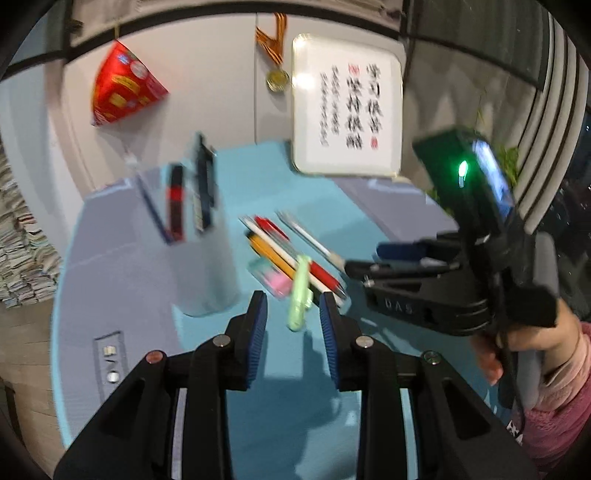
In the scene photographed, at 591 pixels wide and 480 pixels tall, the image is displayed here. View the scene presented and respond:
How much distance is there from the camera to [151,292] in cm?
19.1

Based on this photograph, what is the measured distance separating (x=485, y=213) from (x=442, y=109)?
0.802 metres

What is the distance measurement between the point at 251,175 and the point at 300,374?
28.5 cm

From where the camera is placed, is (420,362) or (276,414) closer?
(420,362)

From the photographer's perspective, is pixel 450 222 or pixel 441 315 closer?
pixel 441 315

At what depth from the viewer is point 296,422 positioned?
0.128m

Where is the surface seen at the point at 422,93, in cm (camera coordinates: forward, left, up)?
(63.9, -48.3, 57.2)

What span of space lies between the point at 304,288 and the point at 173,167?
145 millimetres

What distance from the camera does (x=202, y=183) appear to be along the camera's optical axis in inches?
5.77

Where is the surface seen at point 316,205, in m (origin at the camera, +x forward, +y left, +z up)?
(0.299, -0.025, 0.048)

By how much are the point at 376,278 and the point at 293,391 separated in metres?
0.107

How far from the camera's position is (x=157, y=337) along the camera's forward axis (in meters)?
0.162

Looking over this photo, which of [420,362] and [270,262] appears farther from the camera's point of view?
[270,262]

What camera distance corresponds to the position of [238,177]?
33.3cm

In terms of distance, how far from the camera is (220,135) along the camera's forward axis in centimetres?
56.1

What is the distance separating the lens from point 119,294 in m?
0.182

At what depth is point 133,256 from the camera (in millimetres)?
217
